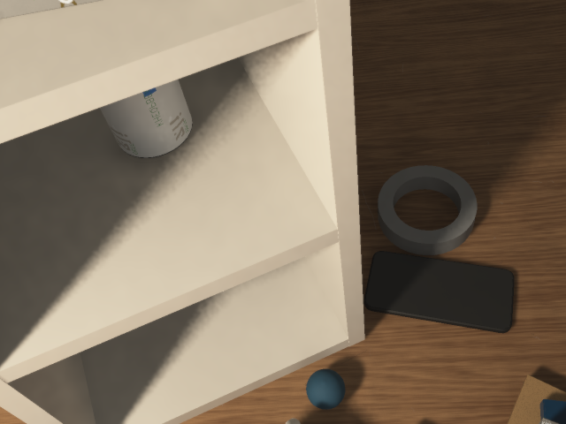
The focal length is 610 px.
* **the phone near (440, 291) z-depth:** 0.64 m
* **estimated depth of the ball near (325, 389):** 0.56 m
* **the spot at pixel (171, 10) vs the spot at pixel (272, 340) farther:** the spot at pixel (272, 340)
* **depth of the spot at pixel (89, 388):** 0.61 m
* **the spot at pixel (87, 371) camera distance:** 0.63 m
* **the spot at pixel (67, 365) depth value:** 0.58 m
